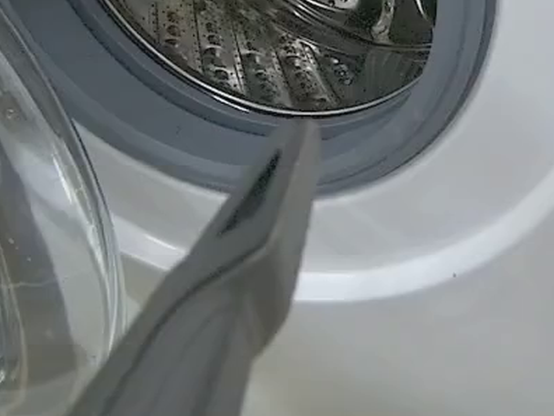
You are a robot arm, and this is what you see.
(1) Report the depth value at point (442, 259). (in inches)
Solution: About 18.0 in from the camera.
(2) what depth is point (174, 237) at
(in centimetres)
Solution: The camera is 56.1 cm from point (174, 237).
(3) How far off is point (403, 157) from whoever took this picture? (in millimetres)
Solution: The depth is 422 mm.
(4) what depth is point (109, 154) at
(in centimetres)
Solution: Looks like 53.0 cm.
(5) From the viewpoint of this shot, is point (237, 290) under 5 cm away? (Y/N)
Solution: N
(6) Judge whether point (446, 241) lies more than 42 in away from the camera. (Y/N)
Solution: N
